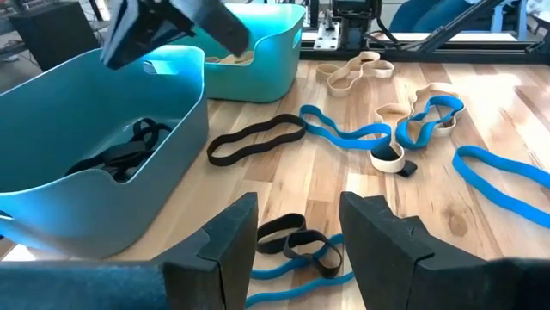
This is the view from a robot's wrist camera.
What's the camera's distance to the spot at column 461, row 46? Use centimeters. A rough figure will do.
The estimated depth of the spot at column 461, row 46 from the camera is 58 cm.
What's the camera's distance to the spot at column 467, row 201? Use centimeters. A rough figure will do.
The estimated depth of the spot at column 467, row 201 from the camera is 30 cm.
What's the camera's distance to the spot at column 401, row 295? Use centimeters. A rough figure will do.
The estimated depth of the spot at column 401, row 295 from the camera is 6 cm.
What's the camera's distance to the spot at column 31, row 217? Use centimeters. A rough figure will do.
The estimated depth of the spot at column 31, row 217 from the camera is 21 cm.
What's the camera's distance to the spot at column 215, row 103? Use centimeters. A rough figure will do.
The estimated depth of the spot at column 215, row 103 from the camera is 49 cm.
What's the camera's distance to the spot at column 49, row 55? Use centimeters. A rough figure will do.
The estimated depth of the spot at column 49, row 55 from the camera is 283 cm.
